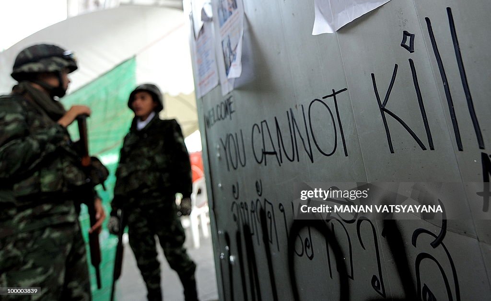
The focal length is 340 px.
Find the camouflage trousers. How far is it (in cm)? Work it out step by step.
Pixel: (168, 241)
Edge pixels: (145, 205), (186, 300)
Span in pixels = √((186 − 145)² + (300 − 205)²) = 103 px
Physical span ≈ 63.5 cm
Depth = focal length × physical span / span in pixels = 340 × 63.5 / 103 = 209.6 cm
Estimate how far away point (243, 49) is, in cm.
143.8
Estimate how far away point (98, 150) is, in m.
2.702
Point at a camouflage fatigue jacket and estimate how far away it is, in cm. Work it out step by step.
Pixel: (152, 163)
Edge pixels: (121, 206), (176, 121)
Span in pixels = √((176 − 121)² + (206 − 121)²) = 101 px
Physical span ≈ 64.1 cm
Depth = focal length × physical span / span in pixels = 340 × 64.1 / 101 = 215.8 cm
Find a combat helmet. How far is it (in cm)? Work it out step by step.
Pixel: (43, 64)
Edge pixels: (14, 64), (76, 65)
Span in pixels = √((76 − 14)² + (65 − 64)²) = 62 px
Physical span ≈ 31.3 cm
Depth = focal length × physical span / span in pixels = 340 × 31.3 / 62 = 171.6 cm
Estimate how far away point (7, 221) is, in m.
1.457
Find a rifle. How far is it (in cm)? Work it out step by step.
Pixel: (89, 204)
Edge pixels: (82, 114), (99, 288)
Span in pixels = √((99 − 82)² + (288 − 114)²) = 175 px
Physical span ≈ 92.5 cm
Depth = focal length × physical span / span in pixels = 340 × 92.5 / 175 = 179.7 cm
